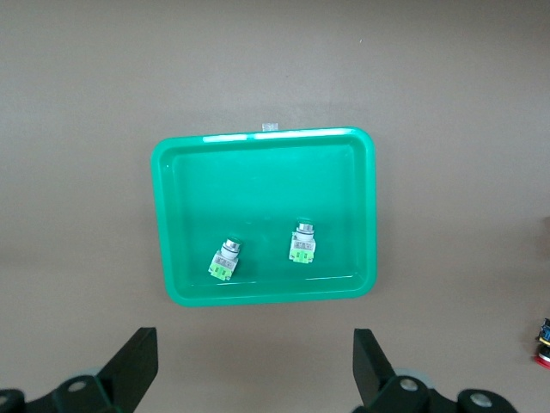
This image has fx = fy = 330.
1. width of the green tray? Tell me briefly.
For the green tray, the width is 33.4cm.
